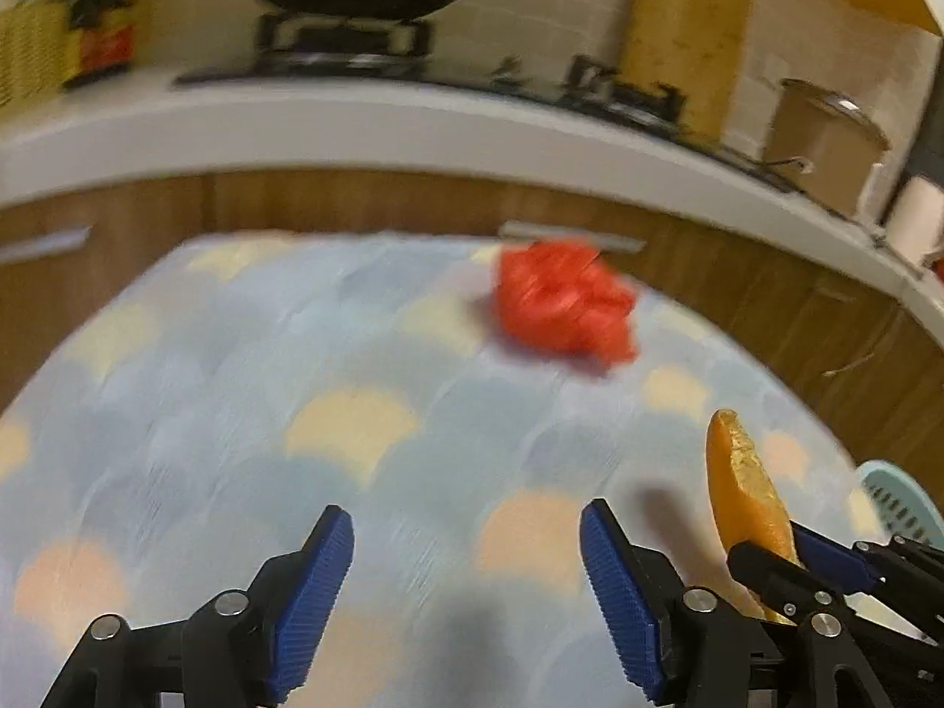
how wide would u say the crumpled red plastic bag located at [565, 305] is 82 mm
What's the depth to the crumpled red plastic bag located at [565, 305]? 240 mm
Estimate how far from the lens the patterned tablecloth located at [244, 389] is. 195 mm
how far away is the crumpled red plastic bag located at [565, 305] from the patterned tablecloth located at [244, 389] 168 mm
